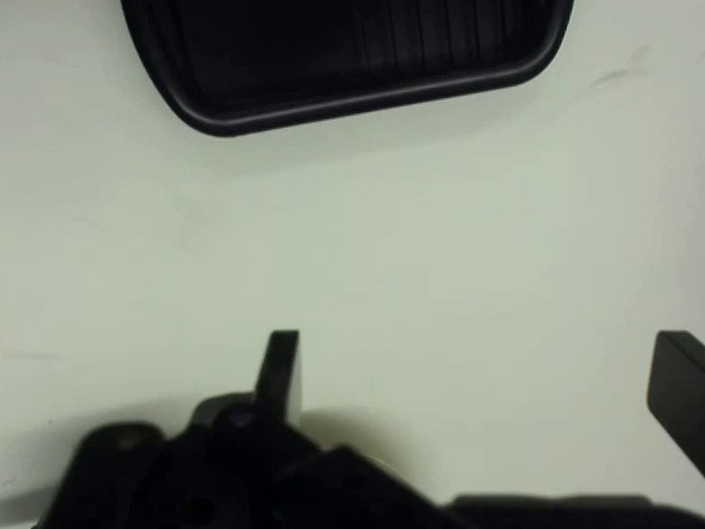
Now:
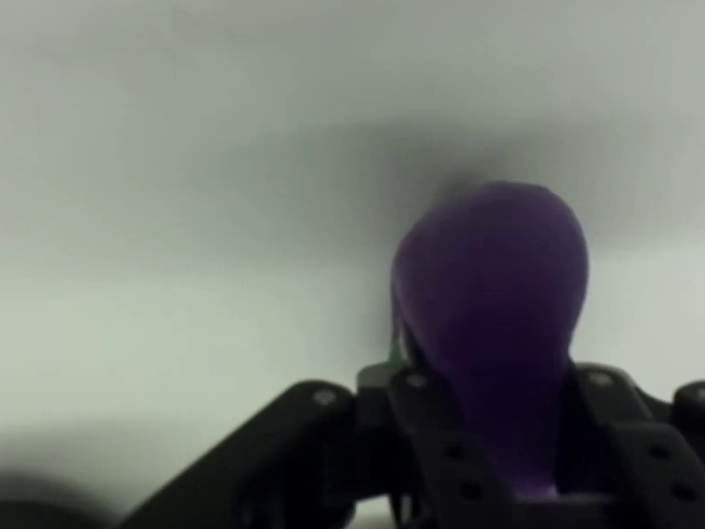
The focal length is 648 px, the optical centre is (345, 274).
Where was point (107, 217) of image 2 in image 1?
[175, 302]
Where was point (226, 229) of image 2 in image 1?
[229, 302]
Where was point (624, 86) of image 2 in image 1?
[385, 231]
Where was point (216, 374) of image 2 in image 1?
[227, 369]
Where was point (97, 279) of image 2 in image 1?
[170, 330]
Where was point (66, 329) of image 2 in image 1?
[155, 355]
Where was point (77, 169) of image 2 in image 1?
[162, 283]
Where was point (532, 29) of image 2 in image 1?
[346, 214]
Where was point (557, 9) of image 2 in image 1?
[355, 206]
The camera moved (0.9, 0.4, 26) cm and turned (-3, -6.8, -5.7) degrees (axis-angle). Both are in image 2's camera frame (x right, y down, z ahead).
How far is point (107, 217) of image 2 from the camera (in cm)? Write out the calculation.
Match in image 1: (175, 302)
Lens distortion: small
With the camera's turn undone = (175, 302) rotated by (3, 6.8, 5.7) degrees = (255, 255)
Shift in x = 255 - 107 = 148 px
Pixels from centre = 255 - 345 = -90 px
Depth = (focal length * move right - pixels from centre * move ahead) / shift = (648 * 0.9 - (-90) * 26) / 148 = (583.2 - (-2340)) / 148 = 2923.2 / 148 = 19.8 cm
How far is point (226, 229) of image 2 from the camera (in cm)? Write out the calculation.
Match in image 1: (229, 302)
Lens distortion: small
With the camera's turn undone = (229, 302) rotated by (3, 6.8, 5.7) degrees = (307, 260)
Shift in x = 307 - 226 = 81 px
Pixels from centre = 307 - 345 = -38 px
Depth = (focal length * move right - pixels from centre * move ahead) / shift = (648 * 0.9 - (-38) * 26) / 81 = (583.2 - (-988)) / 81 = 1571.2 / 81 = 19.4 cm
